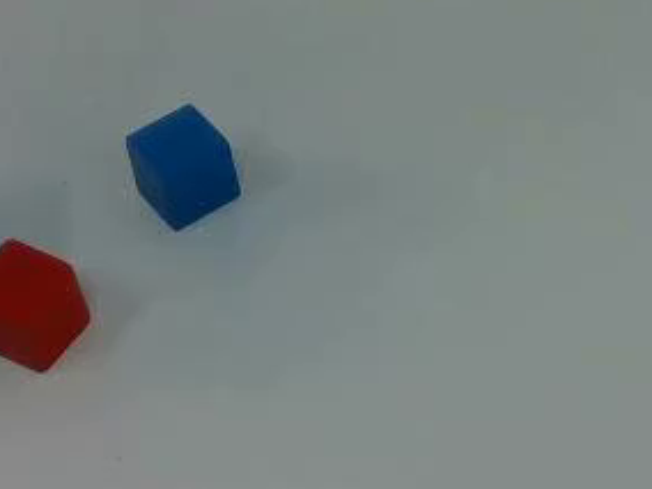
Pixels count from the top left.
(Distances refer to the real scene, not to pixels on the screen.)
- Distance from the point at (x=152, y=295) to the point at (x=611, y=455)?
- About 17.5 cm.
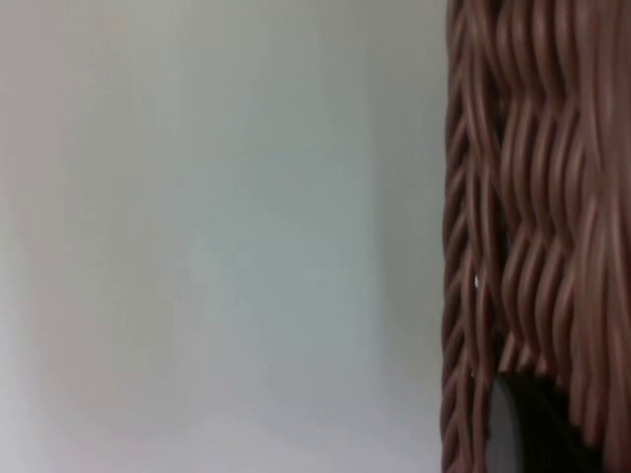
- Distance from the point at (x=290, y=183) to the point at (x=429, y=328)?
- About 11.4 cm.
